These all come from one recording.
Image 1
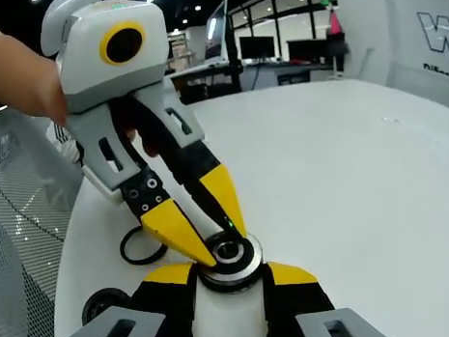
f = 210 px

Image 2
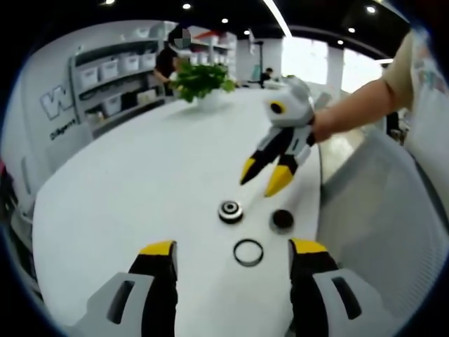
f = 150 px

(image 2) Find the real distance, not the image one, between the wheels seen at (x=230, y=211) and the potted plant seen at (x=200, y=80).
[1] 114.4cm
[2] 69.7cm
[2] 69.7cm
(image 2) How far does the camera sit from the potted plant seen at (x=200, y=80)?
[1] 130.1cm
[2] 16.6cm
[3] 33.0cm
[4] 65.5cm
[4] 65.5cm
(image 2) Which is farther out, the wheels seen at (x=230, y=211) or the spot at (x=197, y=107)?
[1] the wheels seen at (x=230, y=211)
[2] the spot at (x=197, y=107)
[2] the spot at (x=197, y=107)
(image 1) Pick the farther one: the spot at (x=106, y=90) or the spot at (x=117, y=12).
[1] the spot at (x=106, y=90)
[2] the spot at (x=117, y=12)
[1] the spot at (x=106, y=90)
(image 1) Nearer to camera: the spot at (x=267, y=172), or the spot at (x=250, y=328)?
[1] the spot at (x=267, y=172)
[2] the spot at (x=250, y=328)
[2] the spot at (x=250, y=328)
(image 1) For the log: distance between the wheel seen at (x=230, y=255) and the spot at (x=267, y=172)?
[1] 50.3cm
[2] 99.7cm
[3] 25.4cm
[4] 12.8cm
[4] 12.8cm
